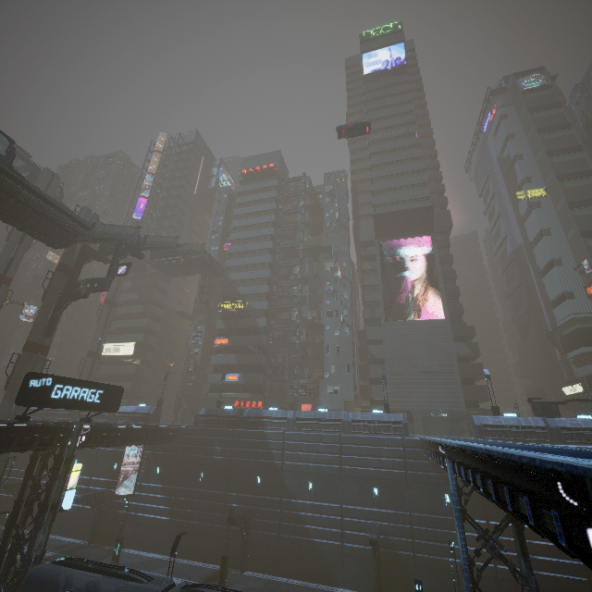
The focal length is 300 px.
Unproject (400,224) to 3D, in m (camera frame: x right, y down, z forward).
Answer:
(17.29, -11.81, 48.75)

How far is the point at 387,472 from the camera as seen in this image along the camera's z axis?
2759 cm

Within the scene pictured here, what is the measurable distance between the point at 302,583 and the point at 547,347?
54.5m

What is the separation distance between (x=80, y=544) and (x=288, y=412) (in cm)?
2622

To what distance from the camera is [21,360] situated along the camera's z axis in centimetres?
2875

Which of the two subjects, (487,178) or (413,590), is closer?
(413,590)

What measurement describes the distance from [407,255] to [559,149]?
31.8 metres

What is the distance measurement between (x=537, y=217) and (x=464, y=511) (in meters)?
56.8

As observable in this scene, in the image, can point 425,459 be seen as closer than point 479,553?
No

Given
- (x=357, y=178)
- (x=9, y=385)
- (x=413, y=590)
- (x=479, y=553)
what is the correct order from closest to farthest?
(x=479, y=553) < (x=413, y=590) < (x=9, y=385) < (x=357, y=178)

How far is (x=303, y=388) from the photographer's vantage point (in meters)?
46.2

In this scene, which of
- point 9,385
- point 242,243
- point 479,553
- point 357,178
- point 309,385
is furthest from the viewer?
point 357,178

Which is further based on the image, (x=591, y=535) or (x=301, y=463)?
(x=301, y=463)

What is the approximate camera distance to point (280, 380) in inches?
1763

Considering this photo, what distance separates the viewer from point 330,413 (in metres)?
31.9

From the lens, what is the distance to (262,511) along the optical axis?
29078mm

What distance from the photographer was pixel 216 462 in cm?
3216

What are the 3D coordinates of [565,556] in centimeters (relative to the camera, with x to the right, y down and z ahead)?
(2041, 1971, 2241)

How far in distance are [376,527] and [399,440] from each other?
7311 millimetres

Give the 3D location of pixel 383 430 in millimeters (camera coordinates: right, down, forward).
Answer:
(8744, 13463, 29609)

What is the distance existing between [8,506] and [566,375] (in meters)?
82.0

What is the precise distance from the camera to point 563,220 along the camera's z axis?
50.6 m

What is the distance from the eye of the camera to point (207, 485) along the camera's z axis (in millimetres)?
31672
